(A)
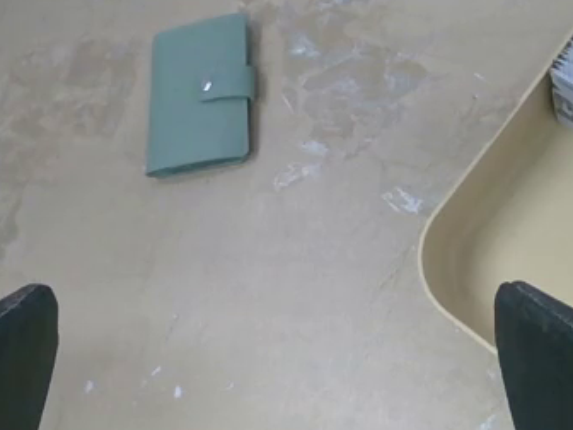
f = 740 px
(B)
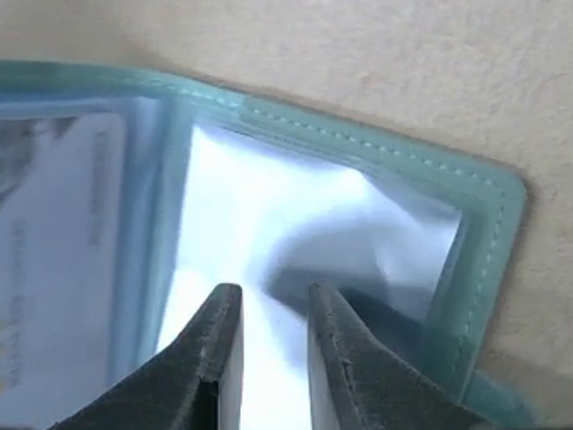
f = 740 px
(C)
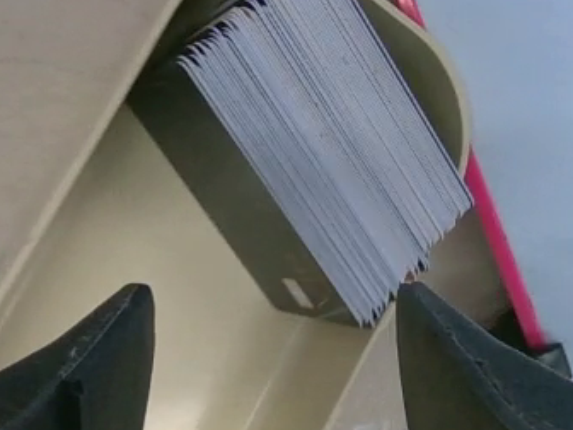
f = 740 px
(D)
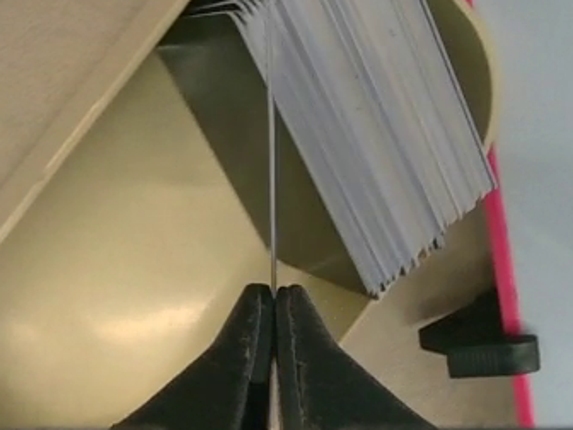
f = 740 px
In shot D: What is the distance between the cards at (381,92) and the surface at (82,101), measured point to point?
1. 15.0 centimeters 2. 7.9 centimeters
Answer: 2
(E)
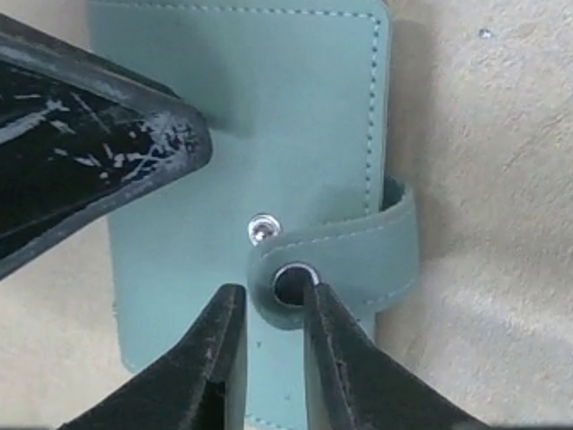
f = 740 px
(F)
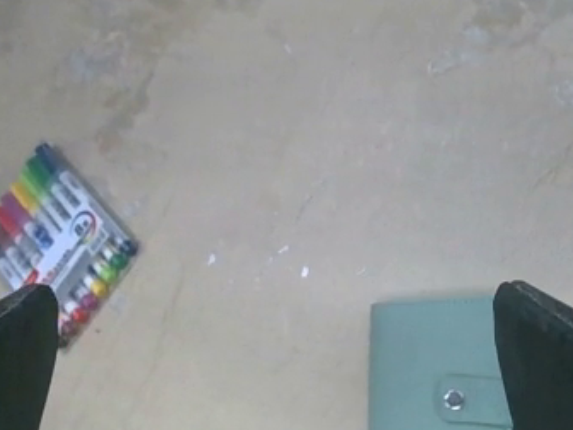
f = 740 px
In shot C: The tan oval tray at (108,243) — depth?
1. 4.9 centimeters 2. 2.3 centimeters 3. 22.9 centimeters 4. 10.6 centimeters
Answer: 3
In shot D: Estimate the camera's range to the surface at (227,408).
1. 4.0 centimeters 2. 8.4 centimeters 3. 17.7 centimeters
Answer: 2
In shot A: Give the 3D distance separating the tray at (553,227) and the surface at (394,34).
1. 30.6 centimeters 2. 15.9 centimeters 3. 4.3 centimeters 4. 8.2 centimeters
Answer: 2
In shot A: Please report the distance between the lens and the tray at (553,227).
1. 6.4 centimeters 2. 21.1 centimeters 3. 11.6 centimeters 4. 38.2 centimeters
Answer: 4
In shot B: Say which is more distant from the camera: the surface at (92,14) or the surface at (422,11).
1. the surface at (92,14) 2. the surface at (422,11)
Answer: 1
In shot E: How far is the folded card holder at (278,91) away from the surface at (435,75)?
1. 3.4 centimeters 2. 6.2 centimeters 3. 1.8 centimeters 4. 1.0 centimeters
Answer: 1
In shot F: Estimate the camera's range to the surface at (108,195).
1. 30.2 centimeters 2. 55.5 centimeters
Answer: 2
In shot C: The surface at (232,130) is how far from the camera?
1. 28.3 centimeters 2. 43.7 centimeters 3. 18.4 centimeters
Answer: 3
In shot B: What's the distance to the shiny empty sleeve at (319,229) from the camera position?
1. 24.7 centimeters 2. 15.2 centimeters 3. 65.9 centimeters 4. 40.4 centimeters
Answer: 2
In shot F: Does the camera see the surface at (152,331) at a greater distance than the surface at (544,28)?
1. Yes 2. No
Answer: 1
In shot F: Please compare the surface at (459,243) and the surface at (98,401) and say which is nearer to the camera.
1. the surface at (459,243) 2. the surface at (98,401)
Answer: 1
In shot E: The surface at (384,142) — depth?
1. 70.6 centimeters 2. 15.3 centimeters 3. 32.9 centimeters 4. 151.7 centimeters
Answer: 2
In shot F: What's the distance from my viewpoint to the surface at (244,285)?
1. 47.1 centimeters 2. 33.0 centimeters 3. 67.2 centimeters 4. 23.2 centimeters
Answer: 1
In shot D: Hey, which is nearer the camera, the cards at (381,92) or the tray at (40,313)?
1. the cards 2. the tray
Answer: 1
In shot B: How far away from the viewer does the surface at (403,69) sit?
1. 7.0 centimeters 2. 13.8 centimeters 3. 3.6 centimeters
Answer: 2
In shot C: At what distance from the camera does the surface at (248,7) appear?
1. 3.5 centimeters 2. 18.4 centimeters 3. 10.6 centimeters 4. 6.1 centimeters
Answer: 2
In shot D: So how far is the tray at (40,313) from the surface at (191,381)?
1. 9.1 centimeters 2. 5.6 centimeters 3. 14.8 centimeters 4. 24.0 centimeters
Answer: 3
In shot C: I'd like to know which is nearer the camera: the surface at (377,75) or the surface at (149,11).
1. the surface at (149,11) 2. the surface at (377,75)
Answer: 2
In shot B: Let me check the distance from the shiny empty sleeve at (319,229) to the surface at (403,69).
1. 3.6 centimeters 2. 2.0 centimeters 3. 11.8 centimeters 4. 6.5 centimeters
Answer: 1
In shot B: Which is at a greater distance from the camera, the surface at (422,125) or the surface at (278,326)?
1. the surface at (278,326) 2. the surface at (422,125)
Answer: 1
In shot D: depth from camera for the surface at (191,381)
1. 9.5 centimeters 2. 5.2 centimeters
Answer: 1
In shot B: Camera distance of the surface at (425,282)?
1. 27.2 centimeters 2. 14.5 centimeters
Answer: 2
